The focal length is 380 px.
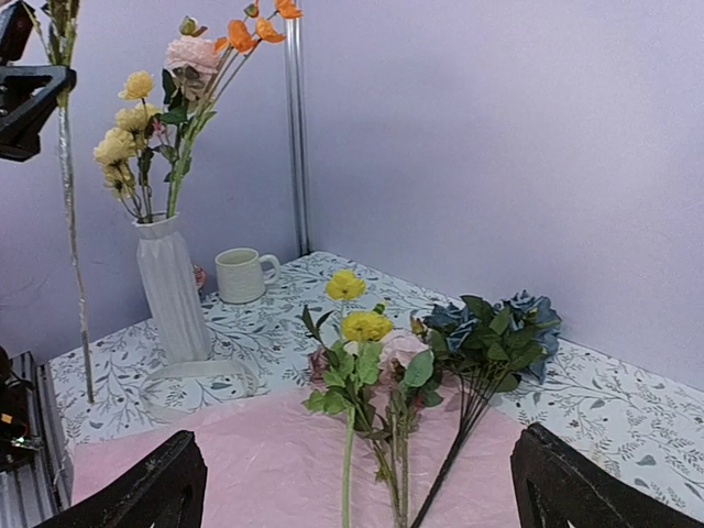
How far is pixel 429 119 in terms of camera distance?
638 millimetres

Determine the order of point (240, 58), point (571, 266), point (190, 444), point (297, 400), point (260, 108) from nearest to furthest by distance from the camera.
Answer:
point (190, 444) < point (297, 400) < point (571, 266) < point (240, 58) < point (260, 108)

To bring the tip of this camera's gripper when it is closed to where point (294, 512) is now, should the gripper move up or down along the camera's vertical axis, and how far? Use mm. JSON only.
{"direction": "down", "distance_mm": 204}

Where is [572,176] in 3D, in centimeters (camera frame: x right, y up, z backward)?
(33.1, 12.9, -49.0)

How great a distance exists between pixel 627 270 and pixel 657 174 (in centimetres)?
15.2

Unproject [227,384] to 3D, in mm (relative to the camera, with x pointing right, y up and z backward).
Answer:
(-187, -181, -512)

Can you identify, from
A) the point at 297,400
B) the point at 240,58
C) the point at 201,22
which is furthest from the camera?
the point at 240,58

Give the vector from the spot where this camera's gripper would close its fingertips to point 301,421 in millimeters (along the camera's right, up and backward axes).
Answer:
(-67, -151, -351)

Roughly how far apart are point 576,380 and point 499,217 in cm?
29.7

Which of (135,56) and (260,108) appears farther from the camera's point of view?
(260,108)

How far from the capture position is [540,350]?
17.94 inches

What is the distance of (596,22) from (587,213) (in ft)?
0.948

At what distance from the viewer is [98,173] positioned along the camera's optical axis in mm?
583

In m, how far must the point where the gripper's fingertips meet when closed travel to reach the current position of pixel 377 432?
0.329

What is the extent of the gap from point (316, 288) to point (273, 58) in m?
0.546

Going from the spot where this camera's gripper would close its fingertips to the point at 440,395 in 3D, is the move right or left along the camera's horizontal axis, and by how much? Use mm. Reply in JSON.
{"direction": "right", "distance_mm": 118}

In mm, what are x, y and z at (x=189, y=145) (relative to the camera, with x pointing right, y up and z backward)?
(-217, 154, -449)

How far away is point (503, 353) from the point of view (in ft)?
1.421

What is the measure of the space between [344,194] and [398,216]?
0.158m

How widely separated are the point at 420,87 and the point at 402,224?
28.0cm

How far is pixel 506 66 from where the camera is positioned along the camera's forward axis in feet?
1.648

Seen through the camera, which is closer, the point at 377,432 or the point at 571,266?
the point at 377,432

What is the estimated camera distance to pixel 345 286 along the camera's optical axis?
0.618 meters

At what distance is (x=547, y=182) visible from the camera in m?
0.523

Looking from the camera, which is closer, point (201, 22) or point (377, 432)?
point (377, 432)

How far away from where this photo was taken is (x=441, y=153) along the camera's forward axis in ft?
2.116

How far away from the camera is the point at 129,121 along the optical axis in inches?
18.45
